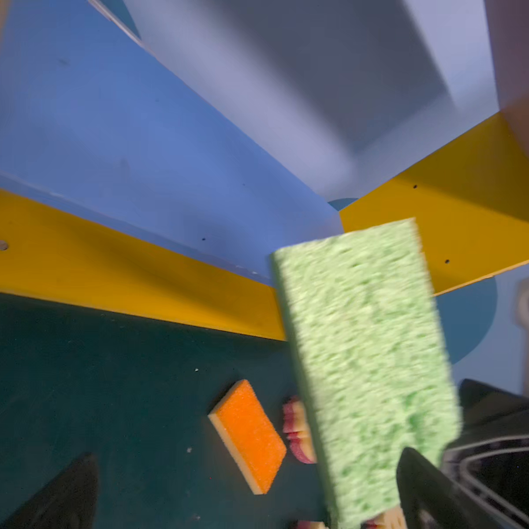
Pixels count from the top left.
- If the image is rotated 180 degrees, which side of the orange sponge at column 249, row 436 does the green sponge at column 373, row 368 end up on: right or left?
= left
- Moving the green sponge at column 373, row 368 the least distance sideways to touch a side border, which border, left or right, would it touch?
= right
